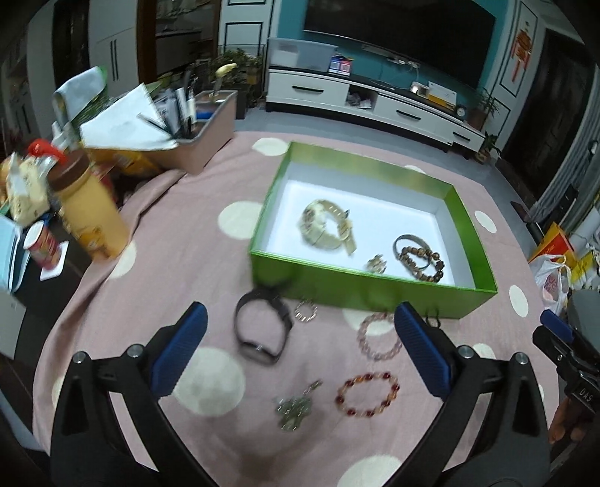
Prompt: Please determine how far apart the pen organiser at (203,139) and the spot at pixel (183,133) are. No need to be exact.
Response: 4 cm

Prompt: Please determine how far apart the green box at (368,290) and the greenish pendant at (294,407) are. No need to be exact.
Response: 13 cm

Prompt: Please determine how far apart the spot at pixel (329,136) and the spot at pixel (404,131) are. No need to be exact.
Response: 75 cm

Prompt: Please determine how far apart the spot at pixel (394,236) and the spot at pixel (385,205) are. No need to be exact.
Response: 7 cm

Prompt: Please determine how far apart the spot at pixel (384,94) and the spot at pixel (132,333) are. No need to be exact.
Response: 193 cm

